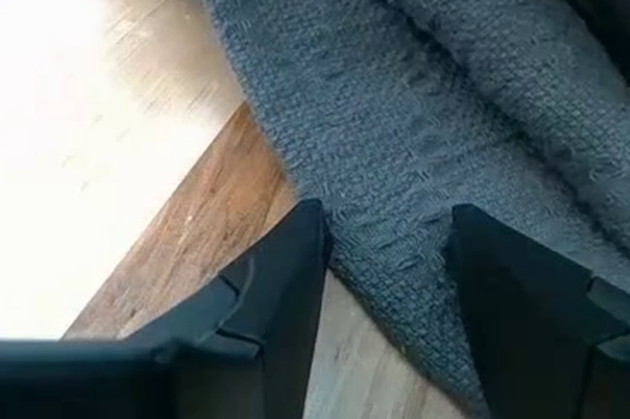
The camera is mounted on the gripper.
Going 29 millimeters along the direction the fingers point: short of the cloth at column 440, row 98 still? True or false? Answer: False.
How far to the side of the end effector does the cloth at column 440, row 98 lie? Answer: 0.4 inches right.
